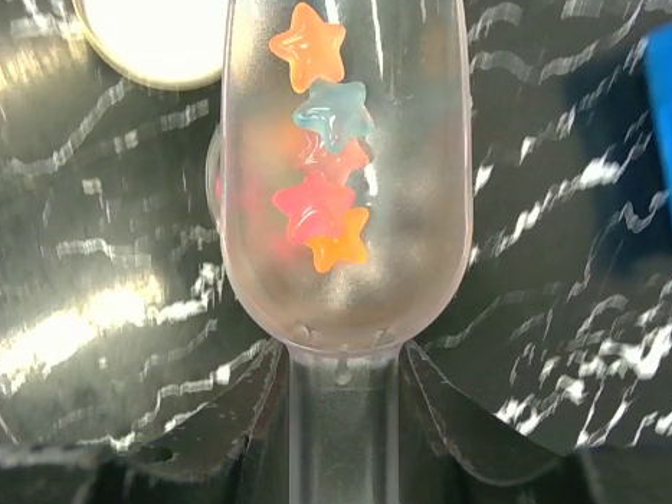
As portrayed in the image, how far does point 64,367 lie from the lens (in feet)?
0.908

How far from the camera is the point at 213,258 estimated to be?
292mm

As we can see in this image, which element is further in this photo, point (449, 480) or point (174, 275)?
point (174, 275)

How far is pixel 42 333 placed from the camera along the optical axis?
0.898ft

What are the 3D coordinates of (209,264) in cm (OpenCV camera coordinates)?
(-6.5, 0.7, 29.2)

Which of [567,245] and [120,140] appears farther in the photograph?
[567,245]

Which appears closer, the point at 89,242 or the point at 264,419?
the point at 264,419

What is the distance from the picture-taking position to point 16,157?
26.8 cm

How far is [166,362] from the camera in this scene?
0.946 feet

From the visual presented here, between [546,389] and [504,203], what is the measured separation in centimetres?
11.9

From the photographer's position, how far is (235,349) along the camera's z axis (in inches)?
11.67

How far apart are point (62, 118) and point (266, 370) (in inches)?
8.40

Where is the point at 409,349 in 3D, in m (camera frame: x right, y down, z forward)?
(0.017, 0.023, 0.130)

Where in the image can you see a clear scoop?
(347, 97)

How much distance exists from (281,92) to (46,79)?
0.656 ft

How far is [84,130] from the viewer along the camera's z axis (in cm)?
27.5

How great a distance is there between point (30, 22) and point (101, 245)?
107mm

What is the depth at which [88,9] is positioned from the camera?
10.74 inches
